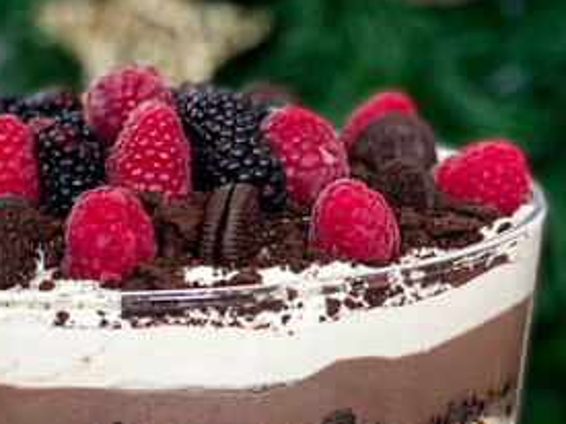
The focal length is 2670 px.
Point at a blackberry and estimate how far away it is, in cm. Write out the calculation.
Position in the image: (229, 143)
Edges: (184, 87), (280, 208)
Apparent span = √((280 - 184)² + (208 - 87)²) = 154 px
Physical span ≈ 4.1 cm
Depth = focal length × physical span / apparent span = 2670 × 4.1 / 154 = 71.1 cm
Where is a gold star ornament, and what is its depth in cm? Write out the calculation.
Position in the image: (151, 17)
Edges: (38, 9), (268, 27)
Apparent span = √((268 - 38)² + (27 - 9)²) = 231 px
Physical span ≈ 10.9 cm
Depth = focal length × physical span / apparent span = 2670 × 10.9 / 231 = 126.0 cm
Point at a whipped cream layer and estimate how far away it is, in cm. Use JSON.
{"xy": [120, 320], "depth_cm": 63.8}
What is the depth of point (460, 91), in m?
1.25
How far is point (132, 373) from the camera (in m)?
0.64
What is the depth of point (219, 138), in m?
0.70
